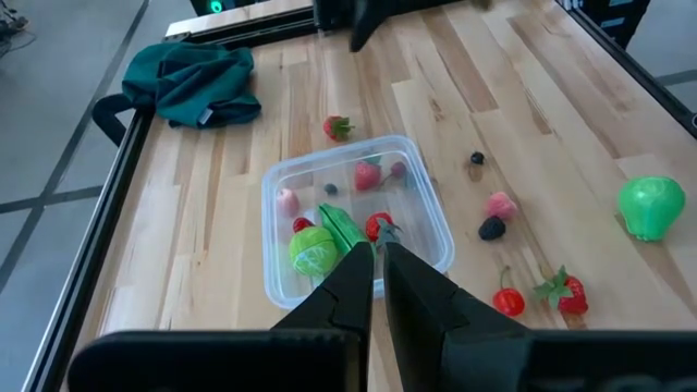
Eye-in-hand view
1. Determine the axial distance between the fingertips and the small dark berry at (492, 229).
around 23.8 cm
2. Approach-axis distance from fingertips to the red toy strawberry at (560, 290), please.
around 17.3 cm
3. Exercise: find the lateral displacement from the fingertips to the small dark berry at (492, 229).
13.7 cm to the right
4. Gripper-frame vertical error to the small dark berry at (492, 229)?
9.9 cm down
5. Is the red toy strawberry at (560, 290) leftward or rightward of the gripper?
right
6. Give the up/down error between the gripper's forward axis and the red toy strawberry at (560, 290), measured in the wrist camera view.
13.0 cm down
